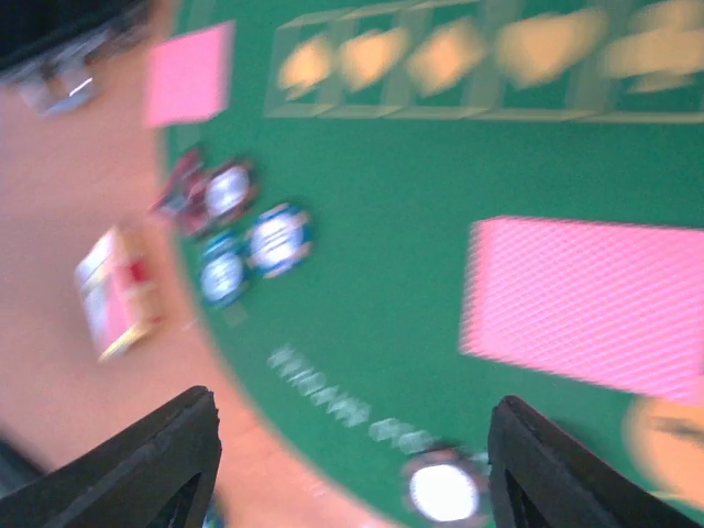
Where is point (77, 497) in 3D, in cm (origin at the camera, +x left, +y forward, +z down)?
(3.3, 5.2, 2.8)

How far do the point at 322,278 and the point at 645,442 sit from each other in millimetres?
169

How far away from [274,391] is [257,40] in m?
0.231

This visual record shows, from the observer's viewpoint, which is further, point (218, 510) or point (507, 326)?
point (218, 510)

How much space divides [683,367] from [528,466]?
0.122 m

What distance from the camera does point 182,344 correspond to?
33.8cm

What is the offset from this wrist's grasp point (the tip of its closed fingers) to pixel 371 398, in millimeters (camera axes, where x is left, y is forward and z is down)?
(-9, 140, 40)

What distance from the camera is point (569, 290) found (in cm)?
17.8

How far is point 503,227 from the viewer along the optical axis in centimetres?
19.4

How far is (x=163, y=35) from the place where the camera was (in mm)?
348

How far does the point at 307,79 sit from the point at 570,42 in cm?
14.5

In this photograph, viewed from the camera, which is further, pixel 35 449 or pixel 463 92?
pixel 35 449

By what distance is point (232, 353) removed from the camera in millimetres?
301

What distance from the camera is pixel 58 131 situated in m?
0.464

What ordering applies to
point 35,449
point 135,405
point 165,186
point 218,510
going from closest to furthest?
point 218,510
point 165,186
point 135,405
point 35,449

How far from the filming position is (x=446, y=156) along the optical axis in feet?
0.687

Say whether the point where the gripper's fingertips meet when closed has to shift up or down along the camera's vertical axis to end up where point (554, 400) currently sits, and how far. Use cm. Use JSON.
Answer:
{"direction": "down", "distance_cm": 2.5}

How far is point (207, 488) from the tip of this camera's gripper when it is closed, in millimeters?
35

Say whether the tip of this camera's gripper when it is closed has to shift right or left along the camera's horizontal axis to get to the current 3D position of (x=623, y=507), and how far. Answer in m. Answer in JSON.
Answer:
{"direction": "right", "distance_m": 0.033}

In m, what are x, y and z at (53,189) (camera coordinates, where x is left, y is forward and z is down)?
(0.332, 0.472, -0.081)

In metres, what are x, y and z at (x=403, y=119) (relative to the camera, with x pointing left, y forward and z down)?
(-0.026, 0.223, -0.075)

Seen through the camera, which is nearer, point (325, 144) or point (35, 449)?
point (325, 144)

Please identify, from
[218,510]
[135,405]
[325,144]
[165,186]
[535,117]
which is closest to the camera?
[535,117]

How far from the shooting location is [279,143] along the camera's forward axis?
0.273 meters

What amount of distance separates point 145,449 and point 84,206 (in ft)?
1.461

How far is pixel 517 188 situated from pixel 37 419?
58.3 cm

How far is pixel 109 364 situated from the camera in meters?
0.404
